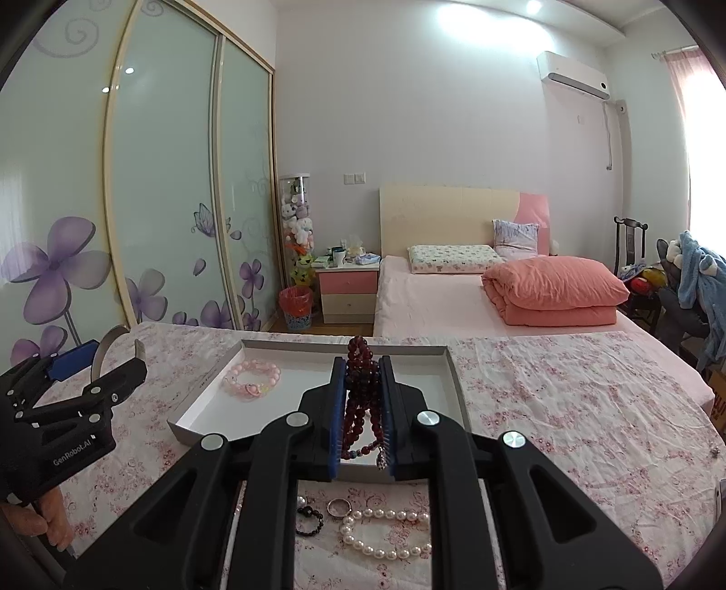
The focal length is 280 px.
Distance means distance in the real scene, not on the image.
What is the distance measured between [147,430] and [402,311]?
3.857 ft

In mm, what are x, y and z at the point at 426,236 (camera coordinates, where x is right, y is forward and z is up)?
(510, 2150, 458)

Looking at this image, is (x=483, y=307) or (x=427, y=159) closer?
(x=483, y=307)

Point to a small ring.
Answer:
(338, 507)

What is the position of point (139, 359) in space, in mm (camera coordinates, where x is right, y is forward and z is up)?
(-151, 142, -44)

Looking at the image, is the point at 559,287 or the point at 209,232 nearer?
the point at 559,287

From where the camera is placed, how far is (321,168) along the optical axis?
84.14 inches

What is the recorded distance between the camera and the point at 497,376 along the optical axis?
356mm

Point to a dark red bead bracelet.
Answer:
(361,386)

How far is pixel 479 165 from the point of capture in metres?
1.99

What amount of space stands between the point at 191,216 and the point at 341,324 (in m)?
1.34

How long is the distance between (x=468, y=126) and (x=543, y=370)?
2225 mm

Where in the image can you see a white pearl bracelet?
(386,531)

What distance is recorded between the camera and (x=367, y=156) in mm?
2071

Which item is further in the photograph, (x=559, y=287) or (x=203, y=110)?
(x=203, y=110)

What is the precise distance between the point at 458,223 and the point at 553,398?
6.555 ft

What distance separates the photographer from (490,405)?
0.997 feet

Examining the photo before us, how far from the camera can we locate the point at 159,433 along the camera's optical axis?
0.827 ft

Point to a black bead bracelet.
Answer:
(311, 522)

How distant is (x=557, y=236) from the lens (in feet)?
6.82

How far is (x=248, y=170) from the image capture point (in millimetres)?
1762
